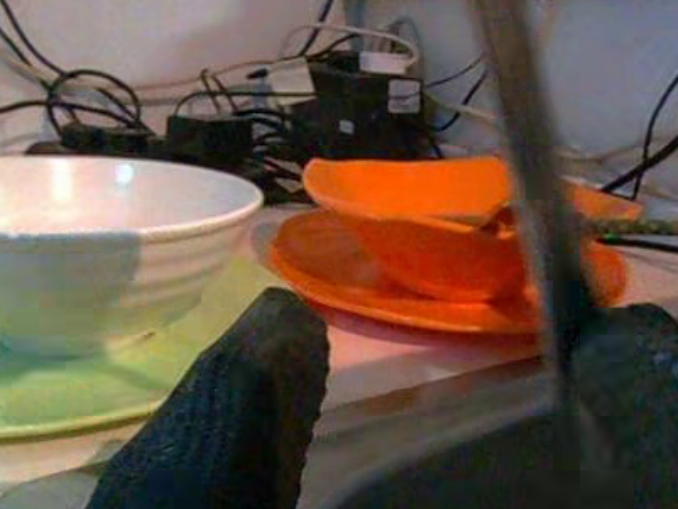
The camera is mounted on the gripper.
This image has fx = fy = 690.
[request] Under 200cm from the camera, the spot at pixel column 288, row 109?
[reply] yes
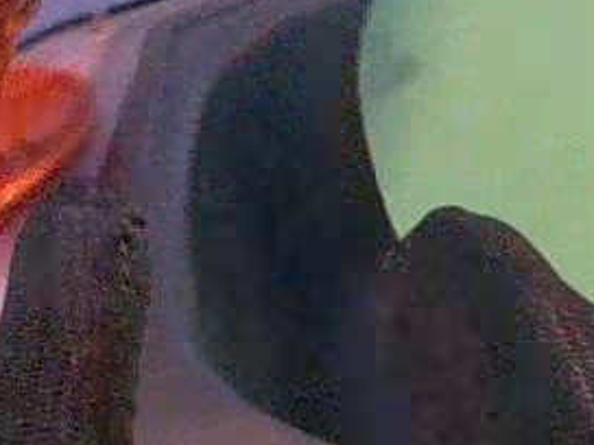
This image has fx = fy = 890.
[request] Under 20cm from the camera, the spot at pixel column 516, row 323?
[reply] yes
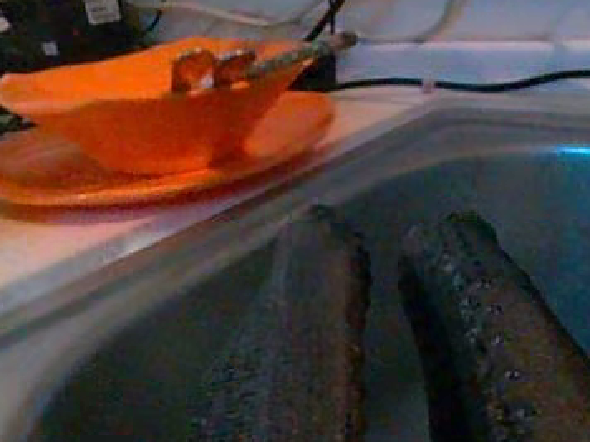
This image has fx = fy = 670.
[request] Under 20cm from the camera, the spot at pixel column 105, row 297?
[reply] no
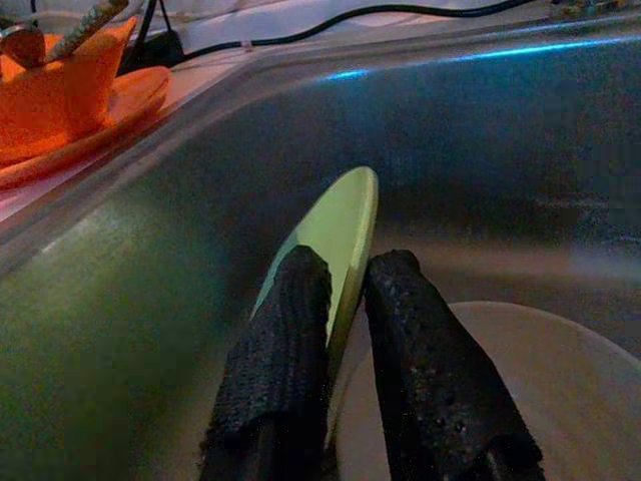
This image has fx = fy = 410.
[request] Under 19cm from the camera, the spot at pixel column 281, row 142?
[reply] no
